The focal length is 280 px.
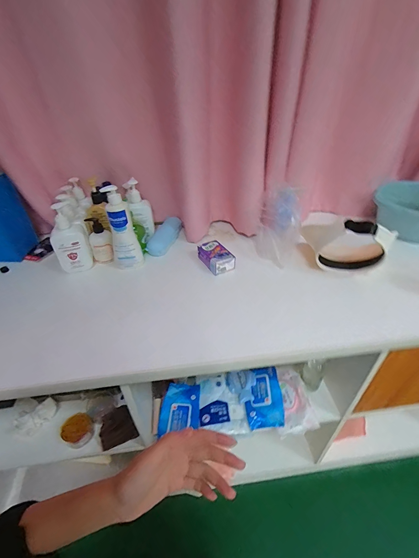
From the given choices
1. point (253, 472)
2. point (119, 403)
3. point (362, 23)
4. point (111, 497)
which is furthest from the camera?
point (253, 472)

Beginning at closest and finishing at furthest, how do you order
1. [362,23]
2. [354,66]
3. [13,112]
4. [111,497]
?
[111,497]
[13,112]
[362,23]
[354,66]

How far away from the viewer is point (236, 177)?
0.919 metres

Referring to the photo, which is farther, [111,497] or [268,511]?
[268,511]

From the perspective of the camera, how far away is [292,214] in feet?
2.612

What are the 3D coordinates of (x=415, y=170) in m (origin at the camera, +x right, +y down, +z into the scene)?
(0.735, -0.390, 1.000)

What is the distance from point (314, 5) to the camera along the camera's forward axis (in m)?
0.616

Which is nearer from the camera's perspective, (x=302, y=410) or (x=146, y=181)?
(x=302, y=410)

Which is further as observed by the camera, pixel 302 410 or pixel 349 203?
pixel 349 203

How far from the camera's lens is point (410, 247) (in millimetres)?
804

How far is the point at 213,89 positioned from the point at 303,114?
28.0 cm

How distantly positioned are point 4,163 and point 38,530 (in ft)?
2.480

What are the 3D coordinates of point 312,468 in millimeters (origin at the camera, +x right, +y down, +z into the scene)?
(429, 786, 1162)

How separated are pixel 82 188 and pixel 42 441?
80.0 cm

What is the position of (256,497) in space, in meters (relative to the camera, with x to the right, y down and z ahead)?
(0.197, 0.905, 1.159)

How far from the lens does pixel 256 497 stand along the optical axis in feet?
3.802

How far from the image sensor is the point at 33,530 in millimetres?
267

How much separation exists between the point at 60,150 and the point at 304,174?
0.770 metres

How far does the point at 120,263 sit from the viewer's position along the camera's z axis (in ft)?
2.649

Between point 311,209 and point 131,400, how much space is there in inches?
38.03

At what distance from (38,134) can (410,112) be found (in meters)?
1.014

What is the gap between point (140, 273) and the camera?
0.842 m

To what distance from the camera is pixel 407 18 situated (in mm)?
683
